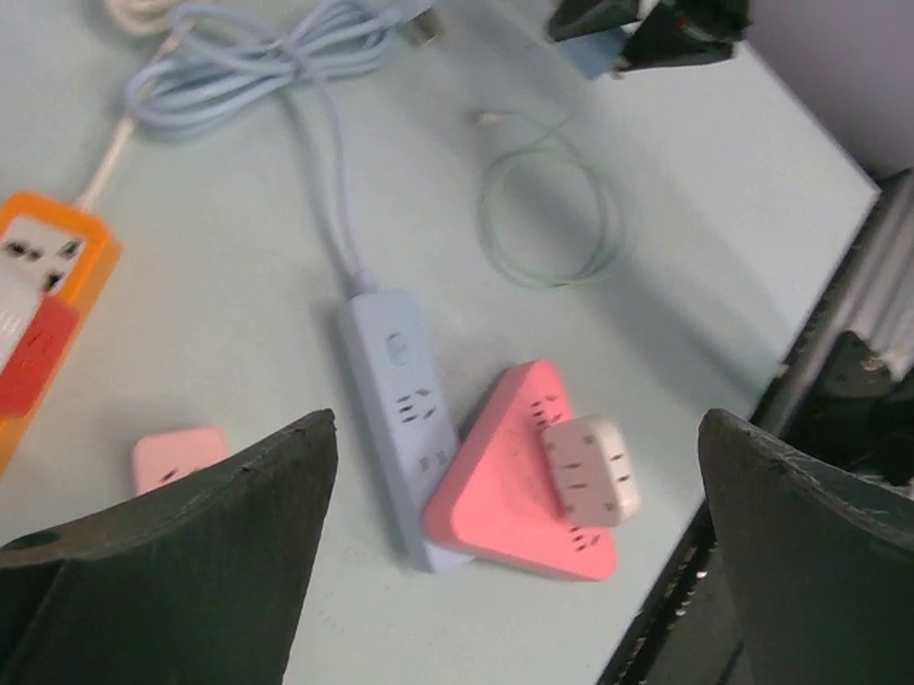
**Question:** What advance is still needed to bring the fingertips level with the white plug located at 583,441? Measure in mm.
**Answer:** Approximately 108 millimeters

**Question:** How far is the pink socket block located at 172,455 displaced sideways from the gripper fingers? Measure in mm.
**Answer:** 186 millimeters left

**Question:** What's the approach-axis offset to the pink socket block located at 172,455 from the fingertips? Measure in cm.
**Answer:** Approximately 8.3 centimeters

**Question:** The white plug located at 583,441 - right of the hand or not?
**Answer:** Yes

